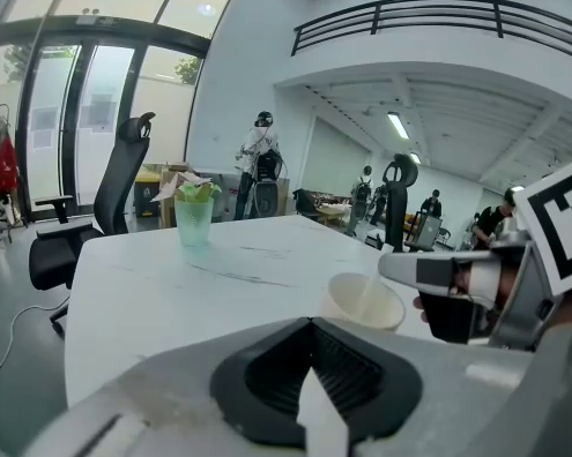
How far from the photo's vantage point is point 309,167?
12.444 ft

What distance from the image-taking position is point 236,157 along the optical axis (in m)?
2.436

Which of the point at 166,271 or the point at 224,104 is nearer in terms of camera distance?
the point at 166,271

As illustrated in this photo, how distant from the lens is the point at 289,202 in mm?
3700

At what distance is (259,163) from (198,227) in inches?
68.12

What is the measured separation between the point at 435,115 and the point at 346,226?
119.38 inches

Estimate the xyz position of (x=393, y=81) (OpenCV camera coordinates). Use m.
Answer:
(1.285, -1.854, 1.539)

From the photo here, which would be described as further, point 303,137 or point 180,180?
point 303,137

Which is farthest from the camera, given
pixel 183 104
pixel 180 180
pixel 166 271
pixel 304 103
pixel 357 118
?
pixel 357 118

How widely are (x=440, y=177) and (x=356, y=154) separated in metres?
2.595

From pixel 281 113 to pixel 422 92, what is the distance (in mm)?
2320

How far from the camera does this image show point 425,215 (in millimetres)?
3061

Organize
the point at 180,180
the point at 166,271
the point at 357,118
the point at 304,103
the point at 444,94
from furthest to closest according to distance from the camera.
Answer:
the point at 357,118 > the point at 304,103 > the point at 444,94 > the point at 180,180 > the point at 166,271

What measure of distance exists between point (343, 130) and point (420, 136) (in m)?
1.856

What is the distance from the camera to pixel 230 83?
2.164 meters

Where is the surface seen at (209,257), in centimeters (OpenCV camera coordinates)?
(-14.7, 5.6, 32.4)

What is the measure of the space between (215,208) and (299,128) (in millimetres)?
2236

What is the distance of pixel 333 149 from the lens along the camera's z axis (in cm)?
406.8

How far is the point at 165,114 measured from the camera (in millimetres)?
2038

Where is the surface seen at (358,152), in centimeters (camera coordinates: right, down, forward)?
(214.0, -228.3, 469.4)

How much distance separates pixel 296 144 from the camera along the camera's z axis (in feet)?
10.808

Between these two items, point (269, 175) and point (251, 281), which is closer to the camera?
point (251, 281)

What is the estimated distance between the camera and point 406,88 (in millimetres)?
1644
